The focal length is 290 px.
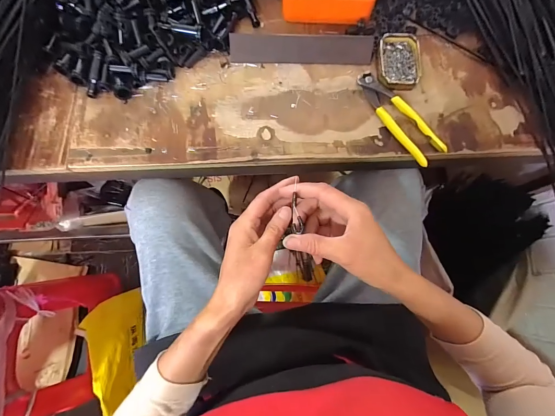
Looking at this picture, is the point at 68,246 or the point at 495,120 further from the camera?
the point at 68,246

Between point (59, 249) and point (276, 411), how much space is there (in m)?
1.166

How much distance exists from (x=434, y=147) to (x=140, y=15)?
0.465m

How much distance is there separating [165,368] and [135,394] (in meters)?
0.053

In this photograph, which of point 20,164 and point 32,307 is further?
point 32,307

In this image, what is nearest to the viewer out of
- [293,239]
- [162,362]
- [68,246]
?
[293,239]

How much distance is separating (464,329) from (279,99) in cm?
37.9

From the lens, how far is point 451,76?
1.464 feet

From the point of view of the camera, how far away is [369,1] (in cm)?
43.6

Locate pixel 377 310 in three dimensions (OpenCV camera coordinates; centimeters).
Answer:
(15.5, 15.9, 44.5)

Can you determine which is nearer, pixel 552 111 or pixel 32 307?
pixel 552 111

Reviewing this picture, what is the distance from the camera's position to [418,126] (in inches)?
16.29

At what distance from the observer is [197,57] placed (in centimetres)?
44.9

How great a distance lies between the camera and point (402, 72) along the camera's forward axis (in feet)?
1.454

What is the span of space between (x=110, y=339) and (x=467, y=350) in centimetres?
95.3

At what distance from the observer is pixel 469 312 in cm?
31.4

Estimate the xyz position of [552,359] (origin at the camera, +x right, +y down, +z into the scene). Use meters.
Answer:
(0.611, 0.337, 0.629)

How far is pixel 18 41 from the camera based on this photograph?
396mm

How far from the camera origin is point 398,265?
28.9cm

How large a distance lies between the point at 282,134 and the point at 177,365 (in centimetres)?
31.7

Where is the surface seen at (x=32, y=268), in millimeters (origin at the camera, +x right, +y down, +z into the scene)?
(-860, 212, 1047)

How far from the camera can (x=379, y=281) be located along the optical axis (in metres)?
0.286

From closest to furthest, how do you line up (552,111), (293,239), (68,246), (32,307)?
1. (293,239)
2. (552,111)
3. (32,307)
4. (68,246)
